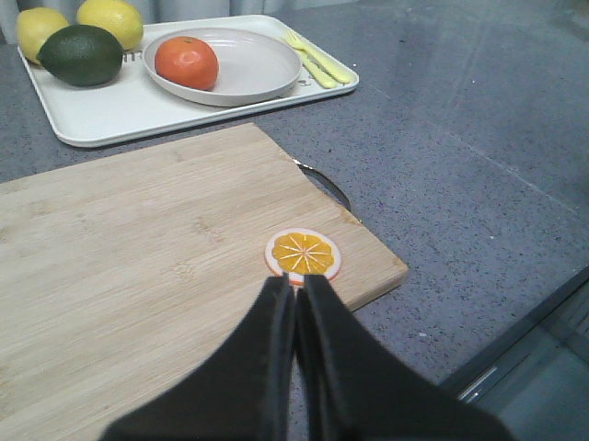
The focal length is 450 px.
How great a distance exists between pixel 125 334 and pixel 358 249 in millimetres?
177

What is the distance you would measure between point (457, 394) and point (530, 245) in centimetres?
16.8

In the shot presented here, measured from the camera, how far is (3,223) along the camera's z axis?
334mm

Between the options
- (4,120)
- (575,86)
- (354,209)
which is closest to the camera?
(354,209)

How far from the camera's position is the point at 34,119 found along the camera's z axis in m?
0.468

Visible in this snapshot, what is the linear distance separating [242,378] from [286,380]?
2.5cm

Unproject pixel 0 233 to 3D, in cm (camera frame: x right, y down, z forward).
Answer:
(-21.1, 2.4, 32.6)

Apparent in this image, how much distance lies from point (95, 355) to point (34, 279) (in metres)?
0.076

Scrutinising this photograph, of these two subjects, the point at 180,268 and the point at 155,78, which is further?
the point at 155,78

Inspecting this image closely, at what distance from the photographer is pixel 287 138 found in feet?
1.633

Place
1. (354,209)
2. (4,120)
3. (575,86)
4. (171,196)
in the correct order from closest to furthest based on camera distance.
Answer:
1. (171,196)
2. (354,209)
3. (4,120)
4. (575,86)

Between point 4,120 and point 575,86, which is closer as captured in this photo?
point 4,120

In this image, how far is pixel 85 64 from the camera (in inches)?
19.35

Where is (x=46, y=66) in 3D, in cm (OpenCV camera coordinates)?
(-26.9, -14.5, 49.3)

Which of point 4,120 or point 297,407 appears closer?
point 297,407

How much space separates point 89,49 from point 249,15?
37.9 cm

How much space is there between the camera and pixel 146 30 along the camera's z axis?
659 millimetres

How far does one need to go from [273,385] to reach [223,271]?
25.8 cm

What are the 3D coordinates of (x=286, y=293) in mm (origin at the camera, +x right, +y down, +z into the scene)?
(-2, 22, 108)

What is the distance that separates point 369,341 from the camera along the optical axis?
8.4cm

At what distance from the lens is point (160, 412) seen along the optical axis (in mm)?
61

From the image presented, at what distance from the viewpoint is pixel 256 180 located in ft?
1.333

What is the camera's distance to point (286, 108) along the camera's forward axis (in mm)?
549
